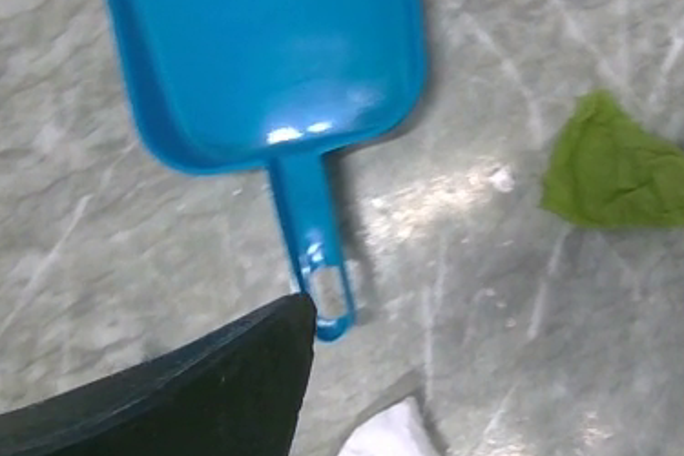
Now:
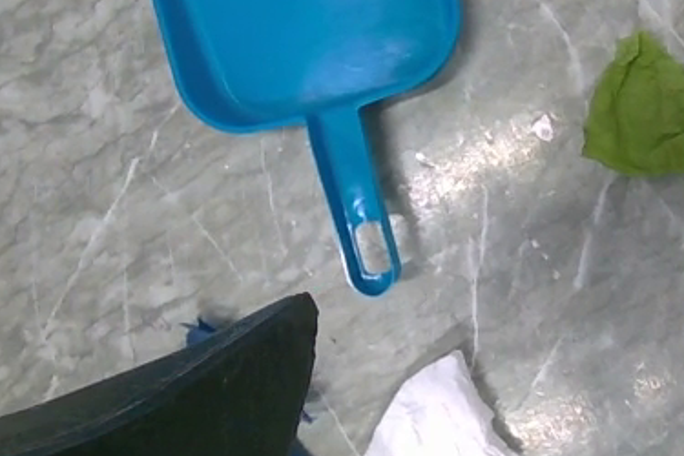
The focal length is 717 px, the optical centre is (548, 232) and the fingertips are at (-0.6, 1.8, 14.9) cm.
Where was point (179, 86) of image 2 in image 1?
[138, 125]
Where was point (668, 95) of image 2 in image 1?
[624, 152]
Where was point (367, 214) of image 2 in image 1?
[324, 258]
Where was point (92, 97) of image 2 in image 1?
[43, 133]
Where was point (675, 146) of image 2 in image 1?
[630, 201]
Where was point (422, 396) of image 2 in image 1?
[373, 444]
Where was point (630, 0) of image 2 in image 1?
[588, 60]
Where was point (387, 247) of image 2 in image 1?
[343, 292]
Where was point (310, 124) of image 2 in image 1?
[271, 168]
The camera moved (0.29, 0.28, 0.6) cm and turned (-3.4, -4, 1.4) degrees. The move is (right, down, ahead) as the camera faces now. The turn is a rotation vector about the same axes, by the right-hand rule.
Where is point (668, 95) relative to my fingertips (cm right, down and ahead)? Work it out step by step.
In image 1: (624, 152)
Lens distortion: small
Without the rotation = (624, 152) rotated by (3.4, 4, -1.4) degrees = (673, 105)
Shift in y = 105 - 95 = 10 px
Pixels from centre = 105 - 232 = -127 px
Depth = (focal length * move down - pixels from centre * move ahead) / shift = (717 * 0.28 - (-127) * 0.6) / 10 = (200.76 - (-76.2)) / 10 = 276.96 / 10 = 27.7 cm
Right of the camera = (x - centre x) * depth / focal length = (668 - 548) * 27.7 / 717 = 4.6 cm
Down from the camera = (y - centre y) * depth / focal length = (95 - 232) * 27.7 / 717 = -5.3 cm
From the fingertips = (right, down, depth) - fingertips = (4.6, -5.3, 27.7) - (-0.6, 1.8, 14.9) = (5.2, -7.1, 12.8) cm
Between the fingers? no
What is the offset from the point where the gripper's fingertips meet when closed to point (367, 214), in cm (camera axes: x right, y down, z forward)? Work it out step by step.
In image 1: (324, 258)
Lens distortion: small
Without the rotation = (324, 258) rotated by (3.4, 4, -1.4) degrees = (378, 220)
Shift in x = 378 - 367 = 11 px
Pixels from centre = 378 - 548 = -170 px
Depth = (focal length * move right - pixels from centre * move ahead) / shift = (717 * 0.29 - (-170) * 0.6) / 11 = (207.93 - (-102)) / 11 = 309.93 / 11 = 28.2 cm
Right of the camera = (x - centre x) * depth / focal length = (367 - 548) * 28.2 / 717 = -7.1 cm
Down from the camera = (y - centre y) * depth / focal length = (214 - 232) * 28.2 / 717 = -0.7 cm
From the fingertips = (right, down, depth) - fingertips = (-7.1, -0.7, 28.2) - (-0.6, 1.8, 14.9) = (-6.5, -2.5, 13.3) cm
Between the fingers? no
